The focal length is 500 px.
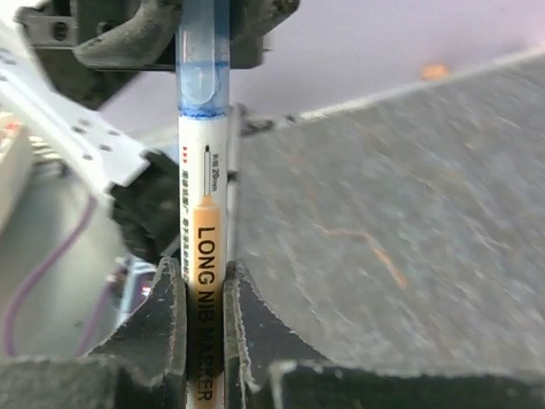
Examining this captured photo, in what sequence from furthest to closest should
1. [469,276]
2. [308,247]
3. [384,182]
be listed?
[384,182] → [308,247] → [469,276]

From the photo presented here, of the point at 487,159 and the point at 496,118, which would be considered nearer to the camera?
the point at 487,159

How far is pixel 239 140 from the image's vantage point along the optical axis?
0.700m

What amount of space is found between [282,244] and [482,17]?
0.411 metres

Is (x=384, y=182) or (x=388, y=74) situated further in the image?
(x=388, y=74)

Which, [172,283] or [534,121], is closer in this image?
[172,283]

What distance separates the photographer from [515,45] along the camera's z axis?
0.712 m

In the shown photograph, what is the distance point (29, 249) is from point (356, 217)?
17.51 inches

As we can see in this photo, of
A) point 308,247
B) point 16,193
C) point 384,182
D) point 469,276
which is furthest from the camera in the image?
point 16,193

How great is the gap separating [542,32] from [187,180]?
2.397 ft

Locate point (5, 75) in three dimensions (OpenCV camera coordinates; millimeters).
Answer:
(-240, -117, 422)

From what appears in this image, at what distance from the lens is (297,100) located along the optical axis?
76.2 centimetres

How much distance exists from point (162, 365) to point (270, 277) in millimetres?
447

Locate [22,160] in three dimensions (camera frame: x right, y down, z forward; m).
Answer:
(-0.402, -0.071, 0.756)

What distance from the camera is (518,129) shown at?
567 millimetres

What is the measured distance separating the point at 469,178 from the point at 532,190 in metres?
0.058

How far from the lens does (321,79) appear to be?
0.739 metres

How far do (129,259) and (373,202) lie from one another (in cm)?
29.2

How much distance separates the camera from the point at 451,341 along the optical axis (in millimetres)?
421

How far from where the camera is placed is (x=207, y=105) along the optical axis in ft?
0.347

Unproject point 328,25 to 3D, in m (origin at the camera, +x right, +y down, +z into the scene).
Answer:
(0.073, -0.239, 0.681)

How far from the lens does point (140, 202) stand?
430 millimetres

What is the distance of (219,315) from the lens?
9.9 cm
